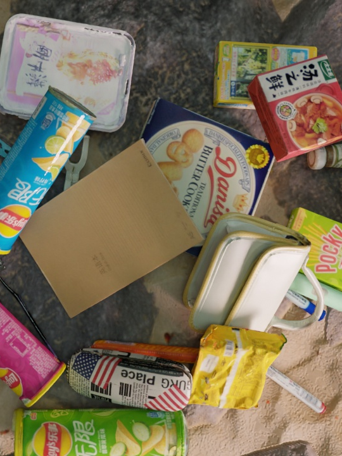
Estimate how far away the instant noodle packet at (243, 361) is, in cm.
74.6
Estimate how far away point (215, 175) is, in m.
0.765
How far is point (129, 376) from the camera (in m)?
0.721
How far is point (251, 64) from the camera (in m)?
0.795
